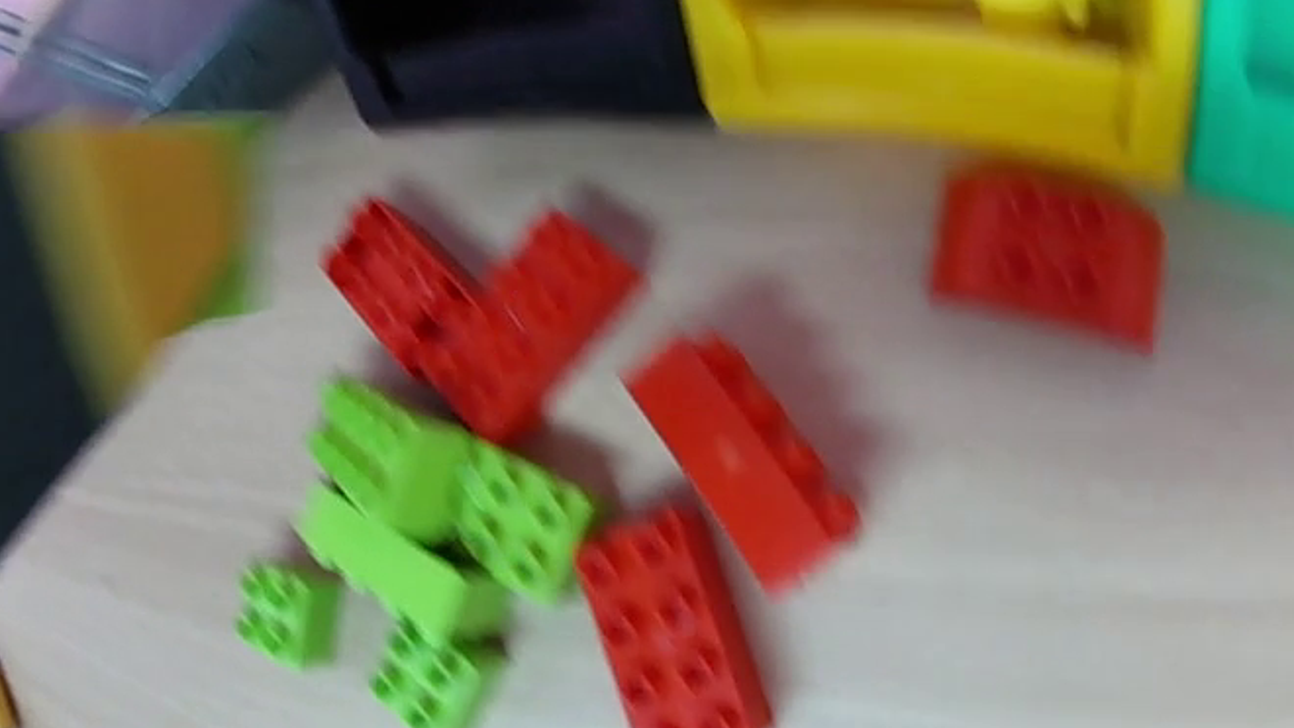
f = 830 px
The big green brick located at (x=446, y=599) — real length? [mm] 70 mm
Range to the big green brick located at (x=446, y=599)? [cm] 22.0 cm
